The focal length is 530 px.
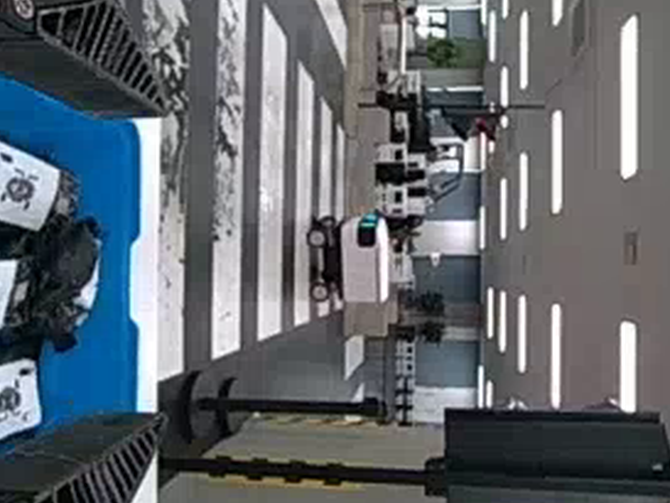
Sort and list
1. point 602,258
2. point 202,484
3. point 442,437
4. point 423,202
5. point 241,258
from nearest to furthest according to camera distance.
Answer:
1. point 202,484
2. point 442,437
3. point 241,258
4. point 602,258
5. point 423,202

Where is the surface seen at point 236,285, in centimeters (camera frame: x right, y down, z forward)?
(-56.5, 20.2, 311.0)

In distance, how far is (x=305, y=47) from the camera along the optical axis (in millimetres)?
4709

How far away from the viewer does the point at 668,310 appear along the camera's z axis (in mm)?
3460

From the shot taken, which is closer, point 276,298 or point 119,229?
point 119,229

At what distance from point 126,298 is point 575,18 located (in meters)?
6.656

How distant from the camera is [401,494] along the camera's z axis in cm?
239.0

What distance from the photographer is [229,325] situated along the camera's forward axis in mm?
2999

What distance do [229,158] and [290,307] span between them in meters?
1.627

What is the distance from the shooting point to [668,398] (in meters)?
3.371

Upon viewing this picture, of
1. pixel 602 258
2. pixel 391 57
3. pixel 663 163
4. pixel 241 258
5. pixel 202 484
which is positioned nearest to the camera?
pixel 202 484

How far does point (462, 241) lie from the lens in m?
9.600

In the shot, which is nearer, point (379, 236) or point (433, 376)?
point (379, 236)

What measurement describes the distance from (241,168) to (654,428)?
2.453 m

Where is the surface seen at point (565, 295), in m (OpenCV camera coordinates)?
(2.600, 0.500, 5.845)

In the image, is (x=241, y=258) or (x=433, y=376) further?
(x=433, y=376)

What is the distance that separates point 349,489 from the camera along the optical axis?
2.433 m

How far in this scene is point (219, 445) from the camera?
2821 mm

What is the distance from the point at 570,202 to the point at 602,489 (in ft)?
15.847

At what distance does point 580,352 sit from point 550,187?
2335 millimetres

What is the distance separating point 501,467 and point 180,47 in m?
2.155

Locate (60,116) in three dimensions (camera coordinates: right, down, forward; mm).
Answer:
(-246, -121, 489)

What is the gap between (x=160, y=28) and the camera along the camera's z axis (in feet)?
7.357
